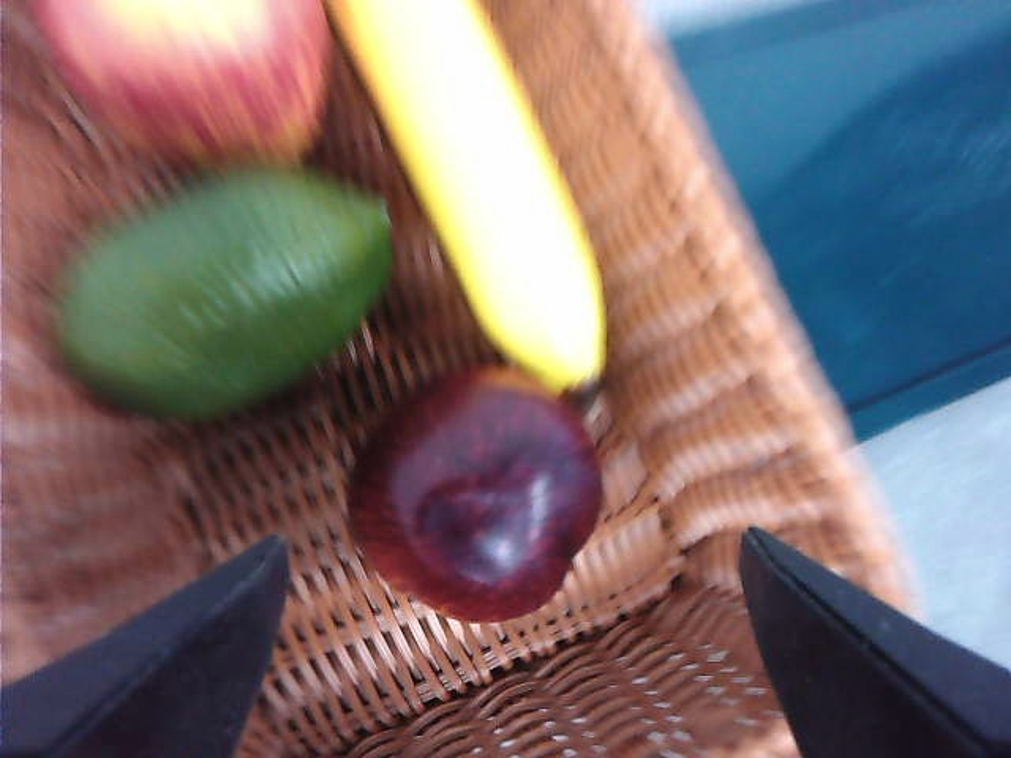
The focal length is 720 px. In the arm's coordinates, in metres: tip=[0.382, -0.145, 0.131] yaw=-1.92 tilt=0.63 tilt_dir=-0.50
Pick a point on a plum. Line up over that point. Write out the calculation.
Plum: pixel (477, 495)
Spot straight below the gripper: (504, 556)
Error right in the image ≈ -0.006 m
Error up in the image ≈ 0.014 m
Image right, in the arm's axes = (cos(yaw), sin(yaw)) = (cos(-1.92), sin(-1.92)) = (-0.342, -0.940)
Image up, in the arm's axes = (-sin(yaw), cos(yaw)) = (0.940, -0.342)
Move = error right × image right + error up × image up = -0.006 × (-0.342, -0.940) + 0.014 × (0.940, -0.342) = (0.015, 0.001) m
New position = tip + move = (0.382, -0.145) + (0.015, 0.001) = (0.397, -0.144) m
Distance to move = √(0.015² + 0.001²) = 0.015 m
Lined up to begin with (within 0.02 m)? 0.015 < 0.02, so yes
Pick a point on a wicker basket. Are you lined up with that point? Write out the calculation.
Wicker basket: pixel (695, 397)
Spot straight below the gripper: (504, 556)
Error right in the image ≈ 0.056 m
Error up in the image ≈ 0.044 m
Image right, in the arm's axes = (cos(yaw), sin(yaw)) = (cos(-1.92), sin(-1.92)) = (-0.342, -0.940)
Image up, in the arm's axes = (-sin(yaw), cos(yaw)) = (0.940, -0.342)
Move = error right × image right + error up × image up = 0.056 × (-0.342, -0.940) + 0.044 × (0.940, -0.342) = (0.022, -0.068) m
New position = tip + move = (0.382, -0.145) + (0.022, -0.068) = (0.404, -0.213) m
Distance to move = √(0.022² + (-0.068)²) = 0.071 m
Lined up (within 0.02 m)? 0.071 ≥ 0.02, so no
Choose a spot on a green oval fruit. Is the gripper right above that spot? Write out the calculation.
Green oval fruit: pixel (223, 291)
Spot straight below the gripper: (504, 556)
Error right in the image ≈ -0.066 m
Error up in the image ≈ 0.060 m
Image right, in the arm's axes = (cos(yaw), sin(yaw)) = (cos(-1.92), sin(-1.92)) = (-0.342, -0.940)
Image up, in the arm's axes = (-sin(yaw), cos(yaw)) = (0.940, -0.342)
Move = error right × image right + error up × image up = -0.066 × (-0.342, -0.940) + 0.060 × (0.940, -0.342) = (0.079, 0.042) m
New position = tip + move = (0.382, -0.145) + (0.079, 0.042) = (0.461, -0.103) m
Distance to move = √(0.079² + 0.042²) = 0.089 m
Lined up (within 0.02 m)? 0.089 ≥ 0.02, so no
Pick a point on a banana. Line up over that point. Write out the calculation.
Banana: pixel (482, 176)
Spot straight below the gripper: (504, 556)
Error right in the image ≈ -0.005 m
Error up in the image ≈ 0.100 m
Image right, in the arm's axes = (cos(yaw), sin(yaw)) = (cos(-1.92), sin(-1.92)) = (-0.342, -0.940)
Image up, in the arm's axes = (-sin(yaw), cos(yaw)) = (0.940, -0.342)
Move = error right × image right + error up × image up = -0.005 × (-0.342, -0.940) + 0.100 × (0.940, -0.342) = (0.096, -0.030) m
New position = tip + move = (0.382, -0.145) + (0.096, -0.030) = (0.478, -0.175) m
Distance to move = √(0.096² + (-0.030)²) = 0.101 m
Lined up to begin with (within 0.02 m)? 0.101 ≥ 0.02, so no
